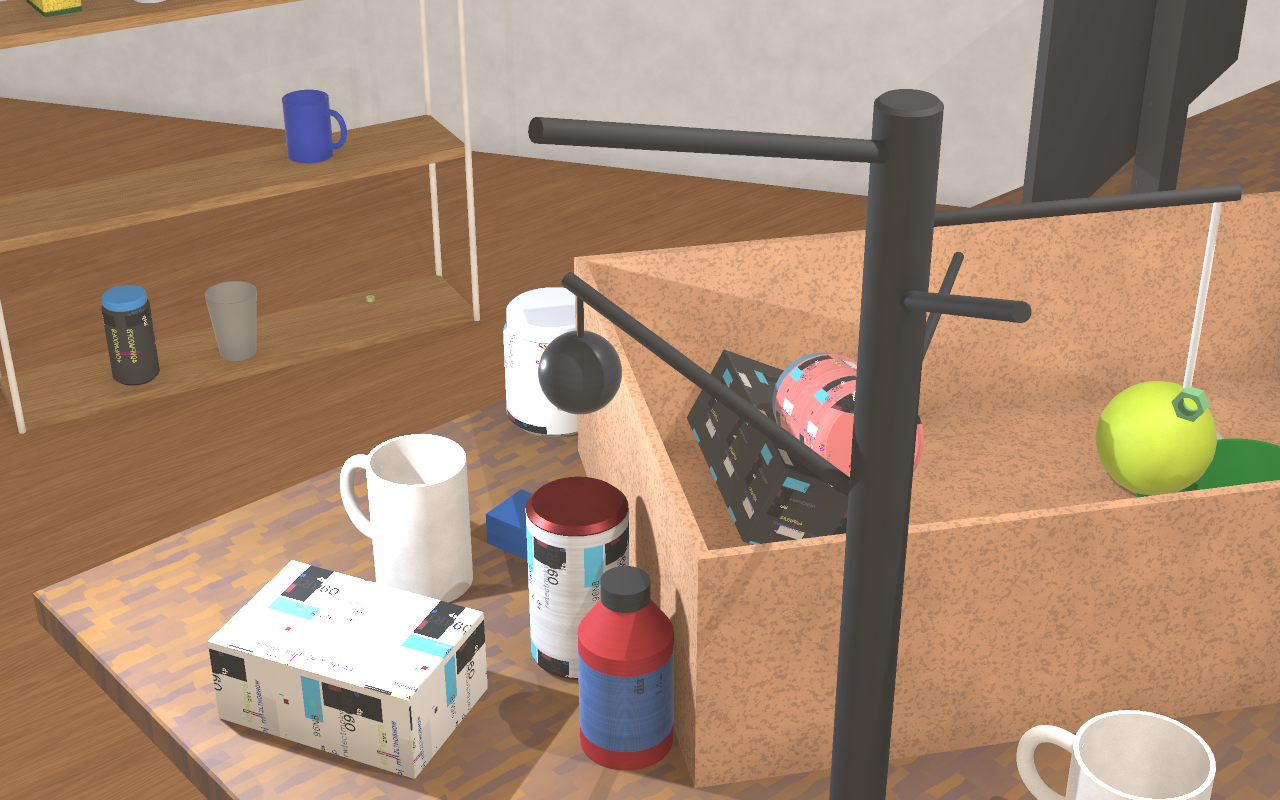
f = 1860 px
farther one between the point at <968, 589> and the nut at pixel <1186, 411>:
the point at <968, 589>
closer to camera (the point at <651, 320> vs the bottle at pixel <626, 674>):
the bottle at pixel <626, 674>
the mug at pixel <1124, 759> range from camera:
1.09 m
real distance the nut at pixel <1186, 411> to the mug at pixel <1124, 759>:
0.35 m
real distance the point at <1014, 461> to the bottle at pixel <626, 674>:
0.47 m
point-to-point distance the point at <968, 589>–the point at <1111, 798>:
0.15 m
